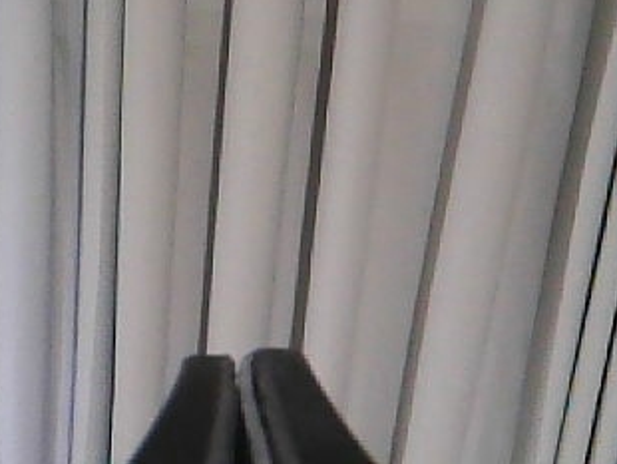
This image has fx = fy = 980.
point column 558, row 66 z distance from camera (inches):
37
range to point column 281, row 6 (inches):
35
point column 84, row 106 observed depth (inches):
41
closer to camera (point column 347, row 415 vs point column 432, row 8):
point column 432, row 8
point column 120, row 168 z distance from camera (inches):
42
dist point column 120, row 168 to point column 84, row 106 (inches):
3
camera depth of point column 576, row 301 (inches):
37
